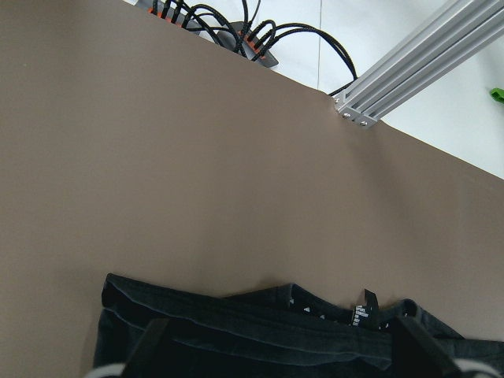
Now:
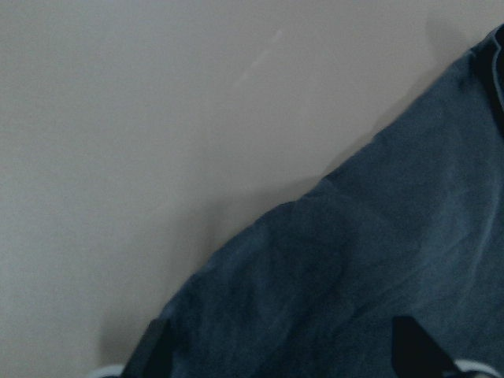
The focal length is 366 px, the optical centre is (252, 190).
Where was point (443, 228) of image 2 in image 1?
out of view
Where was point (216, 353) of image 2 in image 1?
out of view
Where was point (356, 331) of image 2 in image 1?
out of view
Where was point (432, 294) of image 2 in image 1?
out of view
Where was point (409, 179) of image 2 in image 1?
out of view
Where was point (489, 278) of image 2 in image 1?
out of view
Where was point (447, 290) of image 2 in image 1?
out of view
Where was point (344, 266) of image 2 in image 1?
out of view
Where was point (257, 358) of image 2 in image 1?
out of view
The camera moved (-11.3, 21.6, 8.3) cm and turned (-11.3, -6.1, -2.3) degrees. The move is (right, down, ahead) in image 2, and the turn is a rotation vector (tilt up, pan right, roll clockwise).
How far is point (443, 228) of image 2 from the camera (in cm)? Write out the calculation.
Same point in image 1: out of view, so can't triangulate
Estimated depth ≈ 22.2 cm
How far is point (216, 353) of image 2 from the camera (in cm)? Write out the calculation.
Same point in image 1: out of view, so can't triangulate
Estimated depth ≈ 18.1 cm
